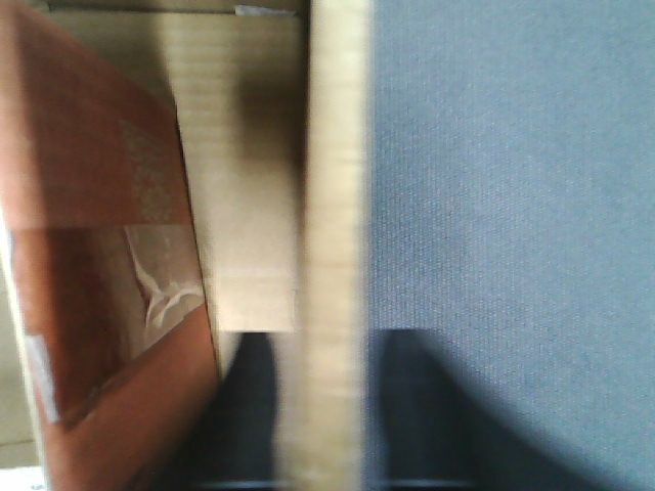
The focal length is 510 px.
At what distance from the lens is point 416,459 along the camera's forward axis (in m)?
0.075

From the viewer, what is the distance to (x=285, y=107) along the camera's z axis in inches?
9.00

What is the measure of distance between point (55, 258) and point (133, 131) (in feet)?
0.240

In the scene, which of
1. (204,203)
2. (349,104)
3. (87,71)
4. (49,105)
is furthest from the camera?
(204,203)

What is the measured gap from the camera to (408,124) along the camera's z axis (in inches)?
9.79

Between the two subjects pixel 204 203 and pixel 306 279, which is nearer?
pixel 306 279

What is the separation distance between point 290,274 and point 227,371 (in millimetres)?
134

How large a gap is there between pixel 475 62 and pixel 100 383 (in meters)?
0.218

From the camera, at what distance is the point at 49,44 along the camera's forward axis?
112 mm

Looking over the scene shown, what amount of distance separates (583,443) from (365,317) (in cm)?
12.1

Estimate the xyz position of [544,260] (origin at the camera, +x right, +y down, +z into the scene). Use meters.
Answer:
(0.104, 0.015, 0.244)

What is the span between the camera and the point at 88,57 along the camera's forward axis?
0.133 metres

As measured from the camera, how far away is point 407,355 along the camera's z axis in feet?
0.326

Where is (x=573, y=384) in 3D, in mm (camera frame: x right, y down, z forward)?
(118, 74, 245)

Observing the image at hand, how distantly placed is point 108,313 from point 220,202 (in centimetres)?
12.7

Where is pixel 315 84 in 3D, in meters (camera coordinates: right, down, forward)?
(-0.002, -0.019, 0.065)

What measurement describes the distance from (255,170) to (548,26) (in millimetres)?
154

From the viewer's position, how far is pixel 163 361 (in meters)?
0.143

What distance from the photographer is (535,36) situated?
24.2 cm

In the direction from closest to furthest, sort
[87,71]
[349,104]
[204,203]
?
[349,104], [87,71], [204,203]

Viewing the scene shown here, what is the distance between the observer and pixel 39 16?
111 mm

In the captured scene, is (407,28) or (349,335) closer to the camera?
(349,335)
